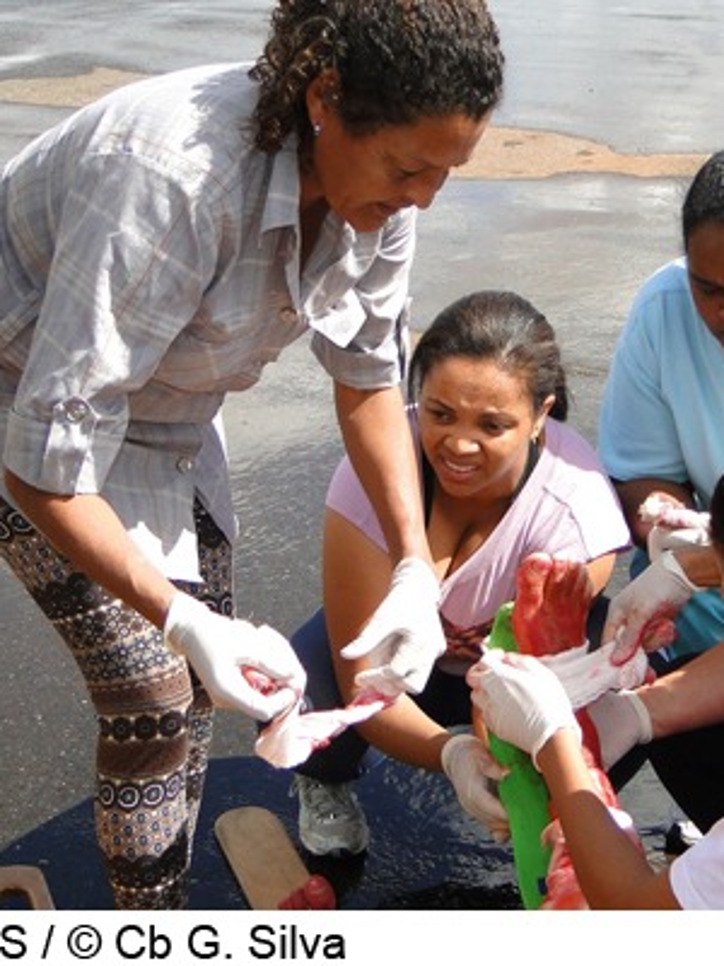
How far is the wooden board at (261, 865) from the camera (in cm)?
286.5
